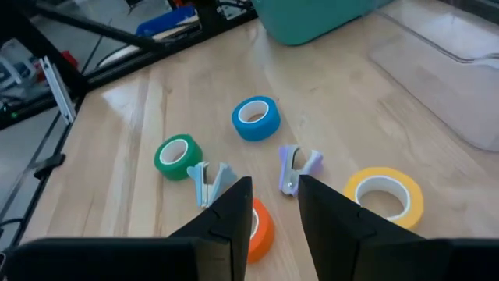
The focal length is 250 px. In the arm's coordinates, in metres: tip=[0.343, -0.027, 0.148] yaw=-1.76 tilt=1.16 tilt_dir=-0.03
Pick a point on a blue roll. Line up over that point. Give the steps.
Blue roll: pixel (257, 128)
Spot straight below the gripper: below the image
Gap right in the image: about -0.047 m
Gap up in the image: about 0.174 m
Image right, in the arm's axes = (cos(yaw), sin(yaw)) = (cos(-1.76), sin(-1.76)) = (-0.188, -0.982)
Image up, in the arm's axes = (-sin(yaw), cos(yaw)) = (0.982, -0.188)
Move = gap right * image right + gap up * image up = -0.047 * (-0.188, -0.982) + 0.174 * (0.982, -0.188) = (0.180, 0.013) m
Target = tip + move = (0.343, -0.027) + (0.180, 0.013) = (0.523, -0.014) m
Distance to move = sqrt(0.180^2 + 0.013^2) = 0.180 m
Lined up to begin with (within 0.02 m)? 0.180 >= 0.02, so no
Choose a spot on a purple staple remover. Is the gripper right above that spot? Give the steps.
Purple staple remover: pixel (313, 167)
Spot straight below the gripper: below the image
Gap right in the image: about 0.011 m
Gap up in the image: about 0.103 m
Image right, in the arm's axes = (cos(yaw), sin(yaw)) = (cos(-1.76), sin(-1.76)) = (-0.188, -0.982)
Image up, in the arm's axes = (-sin(yaw), cos(yaw)) = (0.982, -0.188)
Move = gap right * image right + gap up * image up = 0.011 * (-0.188, -0.982) + 0.103 * (0.982, -0.188) = (0.099, -0.030) m
Target = tip + move = (0.343, -0.027) + (0.099, -0.030) = (0.442, -0.057) m
Distance to move = sqrt(0.099^2 + (-0.030)^2) = 0.103 m
Lined up (within 0.02 m)? 0.103 >= 0.02, so no
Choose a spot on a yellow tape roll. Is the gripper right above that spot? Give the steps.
Yellow tape roll: pixel (382, 179)
Spot straight below the gripper: below the image
Gap right in the image: about 0.069 m
Gap up in the image: about 0.073 m
Image right, in the arm's axes = (cos(yaw), sin(yaw)) = (cos(-1.76), sin(-1.76)) = (-0.188, -0.982)
Image up, in the arm's axes = (-sin(yaw), cos(yaw)) = (0.982, -0.188)
Move = gap right * image right + gap up * image up = 0.069 * (-0.188, -0.982) + 0.073 * (0.982, -0.188) = (0.059, -0.081) m
Target = tip + move = (0.343, -0.027) + (0.059, -0.081) = (0.402, -0.108) m
Distance to move = sqrt(0.059^2 + (-0.081)^2) = 0.100 m
Lined up (within 0.02 m)? 0.100 >= 0.02, so no
